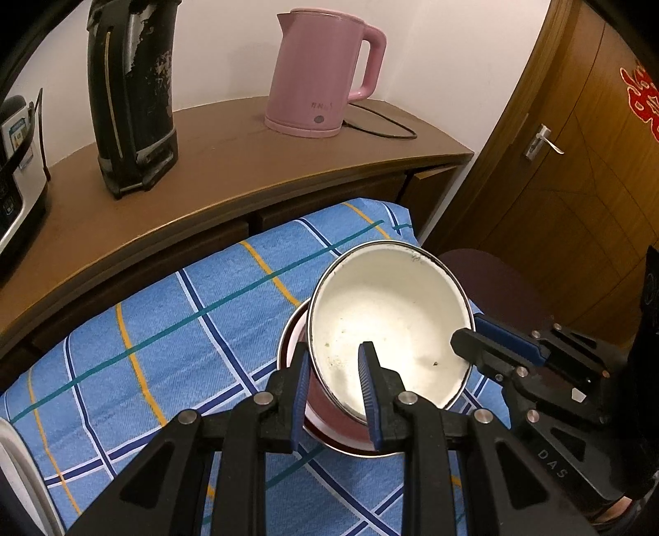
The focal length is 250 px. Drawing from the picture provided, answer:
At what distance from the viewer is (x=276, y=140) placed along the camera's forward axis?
0.323 m

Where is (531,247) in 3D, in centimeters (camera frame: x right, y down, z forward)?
(61.5, -10.6, 58.2)

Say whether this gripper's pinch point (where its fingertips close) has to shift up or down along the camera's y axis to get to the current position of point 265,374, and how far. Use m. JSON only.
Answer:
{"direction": "down", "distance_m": 0.043}

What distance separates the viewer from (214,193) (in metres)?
0.238

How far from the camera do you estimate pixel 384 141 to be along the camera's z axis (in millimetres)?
417

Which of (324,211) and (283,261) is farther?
(324,211)

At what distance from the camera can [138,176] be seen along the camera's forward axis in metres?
0.198

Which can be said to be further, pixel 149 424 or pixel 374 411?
pixel 149 424

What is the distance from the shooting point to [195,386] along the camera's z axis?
0.177m

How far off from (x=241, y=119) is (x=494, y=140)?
59.7cm

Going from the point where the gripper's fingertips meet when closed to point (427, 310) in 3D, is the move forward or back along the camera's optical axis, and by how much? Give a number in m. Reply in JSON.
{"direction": "forward", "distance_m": 0.041}

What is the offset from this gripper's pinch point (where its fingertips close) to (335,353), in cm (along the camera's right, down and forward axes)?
(0.4, 1.3, 3.4)

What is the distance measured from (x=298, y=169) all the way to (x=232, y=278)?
0.525 ft

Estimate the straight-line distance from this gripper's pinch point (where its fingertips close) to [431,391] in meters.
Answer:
0.073

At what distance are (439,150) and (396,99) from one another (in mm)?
332

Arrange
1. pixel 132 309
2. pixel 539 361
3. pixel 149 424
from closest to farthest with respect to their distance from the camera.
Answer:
pixel 539 361
pixel 149 424
pixel 132 309

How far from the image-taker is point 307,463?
154mm

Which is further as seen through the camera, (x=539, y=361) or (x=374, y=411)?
(x=539, y=361)

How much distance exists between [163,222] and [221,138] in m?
0.177

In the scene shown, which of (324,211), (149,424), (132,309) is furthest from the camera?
(324,211)

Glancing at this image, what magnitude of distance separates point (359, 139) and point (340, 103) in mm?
80

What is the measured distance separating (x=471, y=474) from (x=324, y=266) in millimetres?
240

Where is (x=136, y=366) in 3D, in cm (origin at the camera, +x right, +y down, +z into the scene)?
(-17.2, 7.4, 16.6)

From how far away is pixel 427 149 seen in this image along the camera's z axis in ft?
1.510

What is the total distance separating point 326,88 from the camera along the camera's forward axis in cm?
29.3

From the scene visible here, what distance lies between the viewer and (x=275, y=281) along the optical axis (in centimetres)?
24.9

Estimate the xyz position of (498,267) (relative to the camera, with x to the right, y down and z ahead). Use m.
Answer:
(0.388, -0.035, 0.489)
